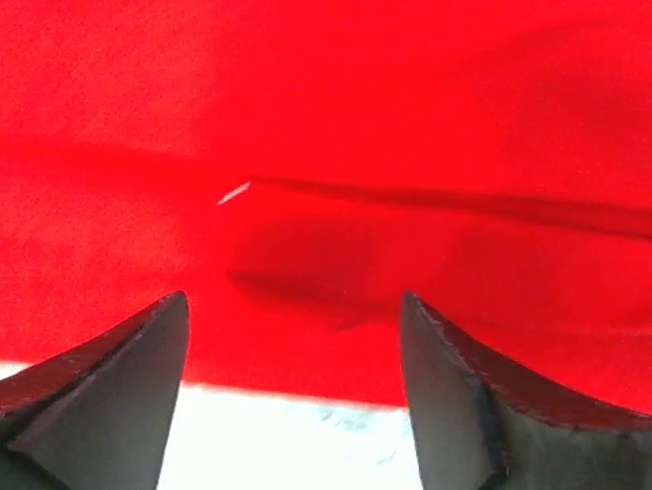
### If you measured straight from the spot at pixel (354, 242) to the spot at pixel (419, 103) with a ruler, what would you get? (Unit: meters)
Approx. 0.047 m

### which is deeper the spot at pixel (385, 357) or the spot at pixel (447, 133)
The spot at pixel (385, 357)

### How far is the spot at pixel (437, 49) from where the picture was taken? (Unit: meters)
Approx. 0.153 m

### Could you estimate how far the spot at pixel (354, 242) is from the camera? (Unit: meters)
Approx. 0.172 m

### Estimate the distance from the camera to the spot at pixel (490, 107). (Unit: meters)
Approx. 0.160 m

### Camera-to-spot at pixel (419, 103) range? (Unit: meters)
Approx. 0.158 m

